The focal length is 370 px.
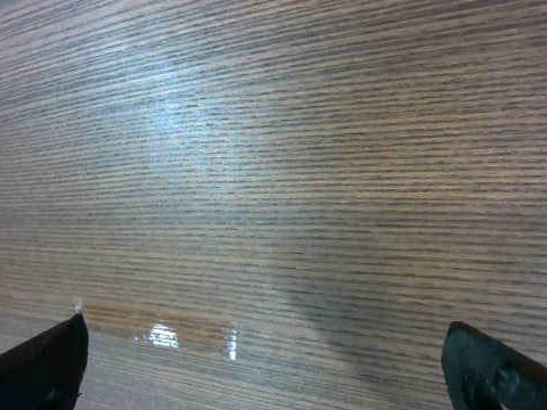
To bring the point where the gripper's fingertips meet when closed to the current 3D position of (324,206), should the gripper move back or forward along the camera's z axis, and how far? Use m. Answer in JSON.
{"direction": "forward", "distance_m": 0.033}

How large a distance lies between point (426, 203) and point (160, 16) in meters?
0.117

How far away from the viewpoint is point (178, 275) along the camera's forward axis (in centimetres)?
15.6

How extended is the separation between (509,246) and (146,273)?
138 millimetres

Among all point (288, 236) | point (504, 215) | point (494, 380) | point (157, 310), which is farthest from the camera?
point (157, 310)

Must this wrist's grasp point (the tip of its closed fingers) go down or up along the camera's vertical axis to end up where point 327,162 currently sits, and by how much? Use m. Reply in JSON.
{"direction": "up", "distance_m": 0.049}

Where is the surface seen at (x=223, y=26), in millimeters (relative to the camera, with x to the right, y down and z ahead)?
(-17, -63, 129)

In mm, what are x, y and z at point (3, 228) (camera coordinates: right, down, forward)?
(-145, 13, 195)

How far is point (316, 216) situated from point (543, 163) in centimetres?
6.7

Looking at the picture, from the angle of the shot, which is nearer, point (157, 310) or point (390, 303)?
point (390, 303)

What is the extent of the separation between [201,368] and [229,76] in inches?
4.82

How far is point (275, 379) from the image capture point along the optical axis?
14.8 cm

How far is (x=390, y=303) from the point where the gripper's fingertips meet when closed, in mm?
52

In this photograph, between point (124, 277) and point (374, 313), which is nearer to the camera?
point (374, 313)

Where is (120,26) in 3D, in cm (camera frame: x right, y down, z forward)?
(-6.1, -7.1, 14.4)

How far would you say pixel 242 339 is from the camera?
0.151 m

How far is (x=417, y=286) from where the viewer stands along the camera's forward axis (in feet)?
0.399

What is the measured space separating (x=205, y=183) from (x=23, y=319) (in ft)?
0.482

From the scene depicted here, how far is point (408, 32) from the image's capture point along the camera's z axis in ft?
0.358

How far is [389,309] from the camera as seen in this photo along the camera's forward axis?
0.127 m

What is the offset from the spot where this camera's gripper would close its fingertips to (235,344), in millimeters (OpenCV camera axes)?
(-14, 23, 57)

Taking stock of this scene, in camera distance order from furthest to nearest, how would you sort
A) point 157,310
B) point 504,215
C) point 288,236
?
point 157,310 → point 288,236 → point 504,215

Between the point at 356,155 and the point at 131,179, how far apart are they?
0.095 metres

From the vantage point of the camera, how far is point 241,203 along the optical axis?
0.458ft

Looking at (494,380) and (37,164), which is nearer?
(494,380)

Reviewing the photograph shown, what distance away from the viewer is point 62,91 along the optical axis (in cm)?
16.2

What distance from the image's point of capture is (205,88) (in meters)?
0.136
